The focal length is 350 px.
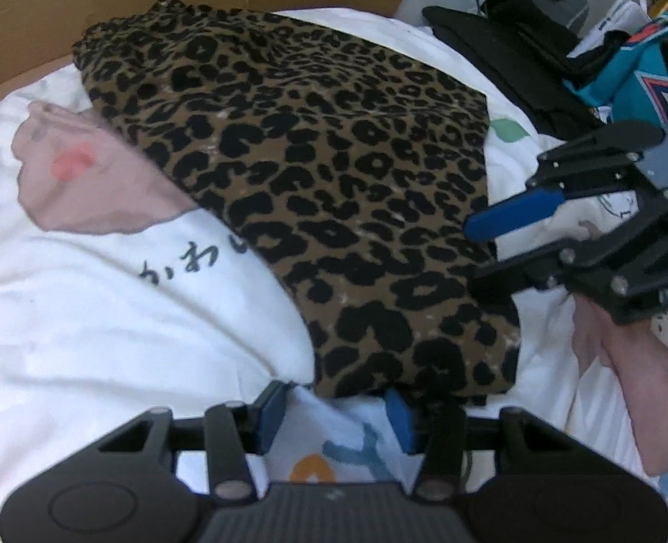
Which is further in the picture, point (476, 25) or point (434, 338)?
point (476, 25)

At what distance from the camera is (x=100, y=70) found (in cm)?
17.2

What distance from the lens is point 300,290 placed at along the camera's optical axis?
0.511 ft

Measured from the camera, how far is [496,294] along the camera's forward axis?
0.157 m

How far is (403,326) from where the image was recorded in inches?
5.98

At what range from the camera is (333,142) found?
202mm

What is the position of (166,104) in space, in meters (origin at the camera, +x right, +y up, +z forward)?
(-0.109, 0.110, 0.185)

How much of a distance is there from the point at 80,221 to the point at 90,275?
0.123 feet

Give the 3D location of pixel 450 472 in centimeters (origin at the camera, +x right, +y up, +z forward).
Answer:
(2.4, -4.1, 5.8)

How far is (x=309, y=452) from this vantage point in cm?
13.2

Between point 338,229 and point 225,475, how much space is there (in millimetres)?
139

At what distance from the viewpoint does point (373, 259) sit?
173 millimetres

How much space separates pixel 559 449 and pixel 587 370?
0.582 ft

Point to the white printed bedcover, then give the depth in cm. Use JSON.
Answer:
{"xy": [105, 305], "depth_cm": 13.8}

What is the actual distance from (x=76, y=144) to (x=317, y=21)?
0.279m

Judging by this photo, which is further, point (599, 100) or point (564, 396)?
point (599, 100)

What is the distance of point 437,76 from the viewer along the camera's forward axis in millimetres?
285

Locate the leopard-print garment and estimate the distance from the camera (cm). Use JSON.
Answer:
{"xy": [338, 189], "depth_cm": 19.4}
